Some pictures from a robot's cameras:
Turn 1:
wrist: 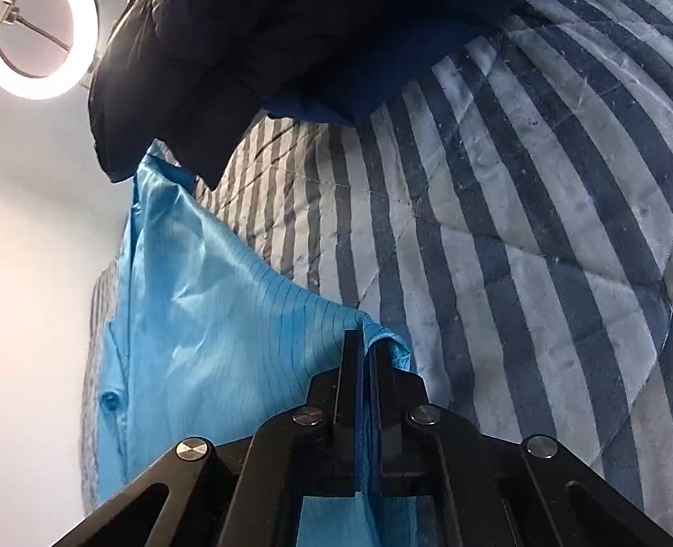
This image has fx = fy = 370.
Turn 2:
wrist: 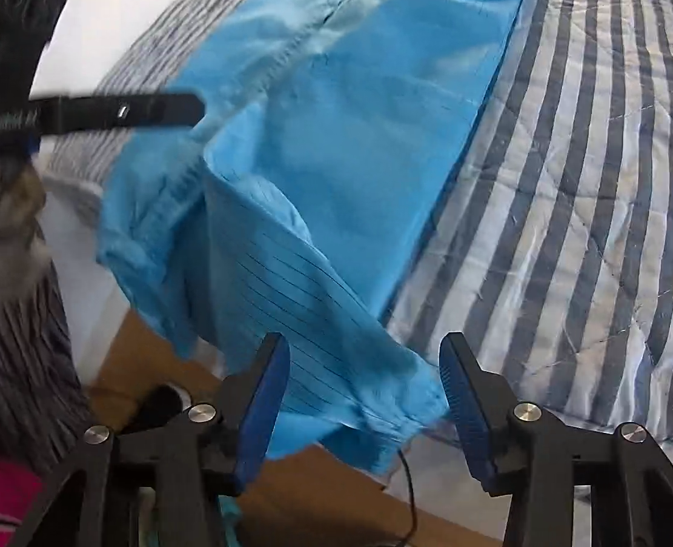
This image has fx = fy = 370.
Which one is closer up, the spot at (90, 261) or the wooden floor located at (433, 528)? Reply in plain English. It's the wooden floor located at (433, 528).
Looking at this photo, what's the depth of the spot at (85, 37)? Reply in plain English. That's 46.0 cm.
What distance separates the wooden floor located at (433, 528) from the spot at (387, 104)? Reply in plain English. approx 48.6 cm
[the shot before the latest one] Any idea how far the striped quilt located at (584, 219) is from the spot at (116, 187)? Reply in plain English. Straight line: 116.5 cm.
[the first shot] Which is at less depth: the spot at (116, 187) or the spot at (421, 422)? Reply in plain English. The spot at (421, 422) is nearer the lens.
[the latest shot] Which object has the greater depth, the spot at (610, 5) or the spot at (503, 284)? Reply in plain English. I think the spot at (610, 5).
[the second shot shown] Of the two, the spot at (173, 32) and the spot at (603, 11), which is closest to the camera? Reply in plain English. The spot at (603, 11) sits closer.
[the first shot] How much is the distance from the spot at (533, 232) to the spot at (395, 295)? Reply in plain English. Roughly 5.6 cm in a straight line.
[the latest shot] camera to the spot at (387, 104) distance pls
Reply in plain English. The spot at (387, 104) sits about 21.1 cm away.
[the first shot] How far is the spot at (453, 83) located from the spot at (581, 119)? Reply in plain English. ~6.7 cm
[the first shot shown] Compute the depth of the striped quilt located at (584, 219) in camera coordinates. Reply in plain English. Estimated at 9.1 cm.
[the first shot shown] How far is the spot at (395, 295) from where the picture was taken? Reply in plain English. About 13.8 cm from the camera.
